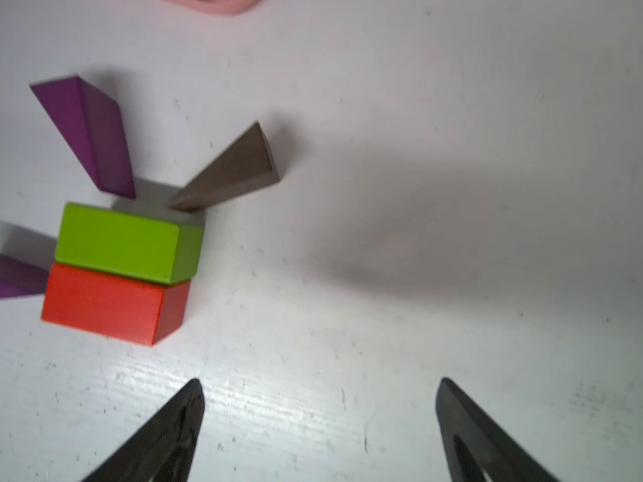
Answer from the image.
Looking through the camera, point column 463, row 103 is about 0.172 metres away.
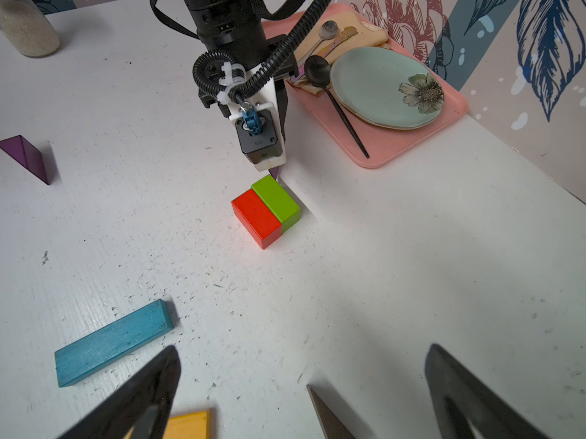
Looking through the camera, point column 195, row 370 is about 0.240 metres away.
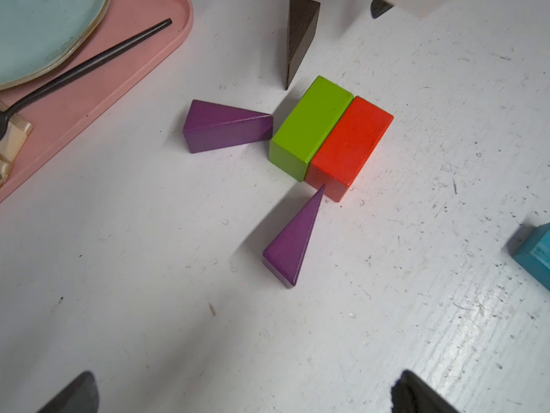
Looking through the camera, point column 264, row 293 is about 0.201 metres away.
